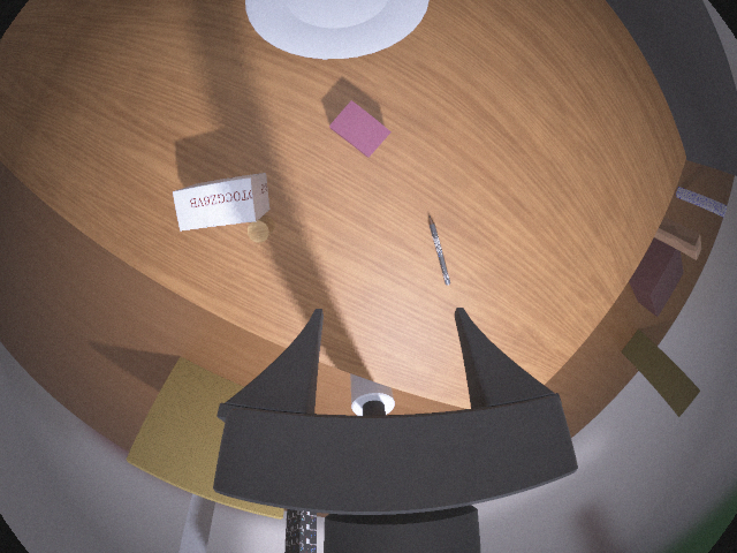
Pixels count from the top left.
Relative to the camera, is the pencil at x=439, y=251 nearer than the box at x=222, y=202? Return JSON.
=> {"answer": false}
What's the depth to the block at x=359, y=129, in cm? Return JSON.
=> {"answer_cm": 28}
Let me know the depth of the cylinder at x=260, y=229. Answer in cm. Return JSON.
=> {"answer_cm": 33}
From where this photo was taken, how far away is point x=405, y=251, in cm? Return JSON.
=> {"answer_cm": 40}
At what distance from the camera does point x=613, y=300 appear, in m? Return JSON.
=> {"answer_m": 0.50}
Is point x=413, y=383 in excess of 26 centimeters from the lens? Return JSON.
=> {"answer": true}
